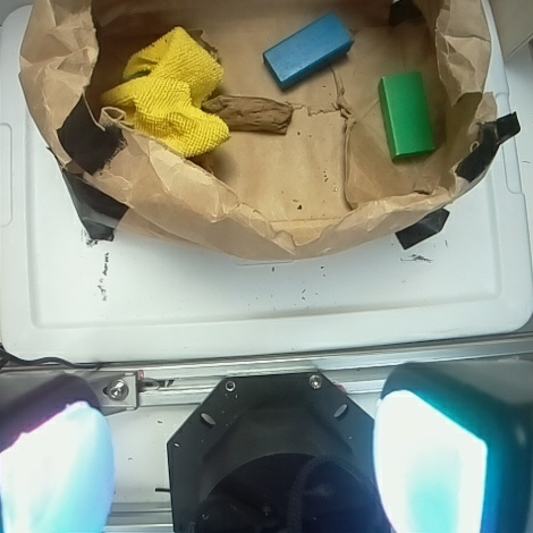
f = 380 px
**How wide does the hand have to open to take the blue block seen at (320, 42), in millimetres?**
33

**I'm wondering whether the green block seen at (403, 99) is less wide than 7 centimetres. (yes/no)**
yes

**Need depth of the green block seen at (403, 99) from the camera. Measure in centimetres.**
27.2

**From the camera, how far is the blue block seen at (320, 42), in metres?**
0.274

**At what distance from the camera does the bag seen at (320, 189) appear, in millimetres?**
288

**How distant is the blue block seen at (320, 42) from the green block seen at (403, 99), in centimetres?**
7.5

